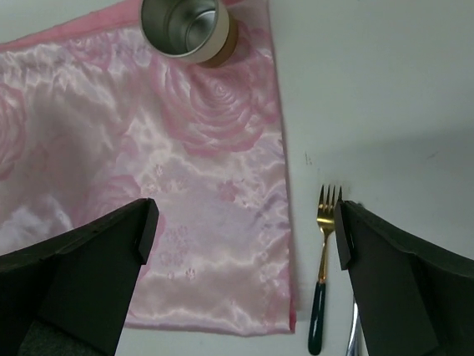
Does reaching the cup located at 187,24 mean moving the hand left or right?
left
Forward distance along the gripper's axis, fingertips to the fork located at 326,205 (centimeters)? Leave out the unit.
11.0
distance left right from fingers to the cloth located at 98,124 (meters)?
left: 0.194
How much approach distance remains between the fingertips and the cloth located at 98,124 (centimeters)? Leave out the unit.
21.7
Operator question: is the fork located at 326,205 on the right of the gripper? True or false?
True
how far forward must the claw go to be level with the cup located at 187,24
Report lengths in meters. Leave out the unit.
0.272
